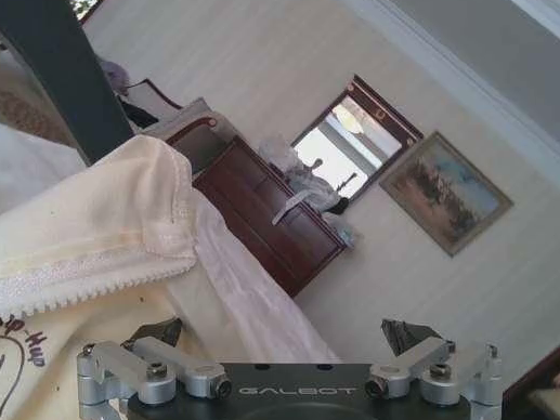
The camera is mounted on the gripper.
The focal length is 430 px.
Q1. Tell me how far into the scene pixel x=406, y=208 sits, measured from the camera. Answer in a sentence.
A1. Pixel x=406, y=208 lies at roughly 343.3 centimetres from the camera.

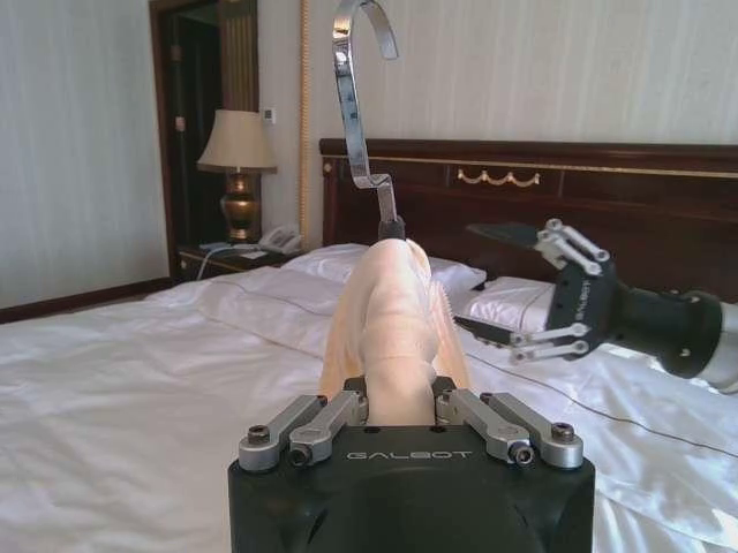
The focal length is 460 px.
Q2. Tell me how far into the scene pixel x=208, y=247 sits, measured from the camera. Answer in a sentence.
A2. Pixel x=208, y=247 lies at roughly 243.8 centimetres from the camera.

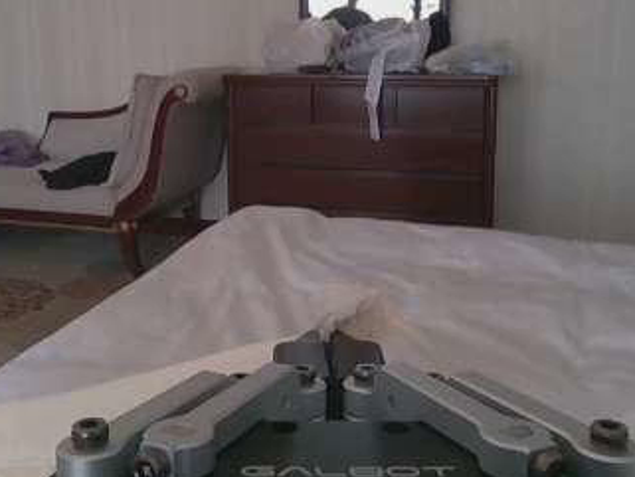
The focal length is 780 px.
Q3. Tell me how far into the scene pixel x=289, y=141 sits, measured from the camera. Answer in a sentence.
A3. Pixel x=289, y=141 lies at roughly 336.6 centimetres from the camera.

